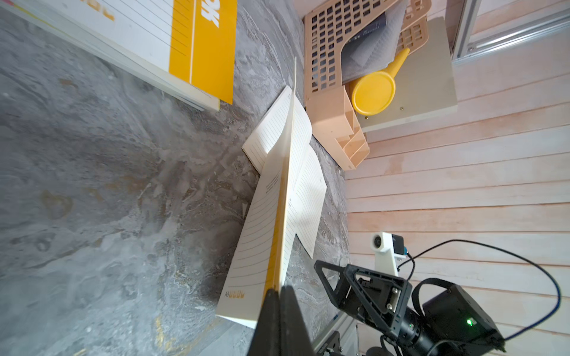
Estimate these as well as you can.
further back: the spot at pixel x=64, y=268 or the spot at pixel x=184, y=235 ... the spot at pixel x=184, y=235
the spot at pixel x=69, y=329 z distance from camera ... 120 mm
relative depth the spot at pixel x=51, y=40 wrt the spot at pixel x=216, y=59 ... -60 mm
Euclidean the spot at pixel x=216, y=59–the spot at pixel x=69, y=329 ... 212 mm
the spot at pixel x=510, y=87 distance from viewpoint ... 566 mm
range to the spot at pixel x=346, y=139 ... 549 mm
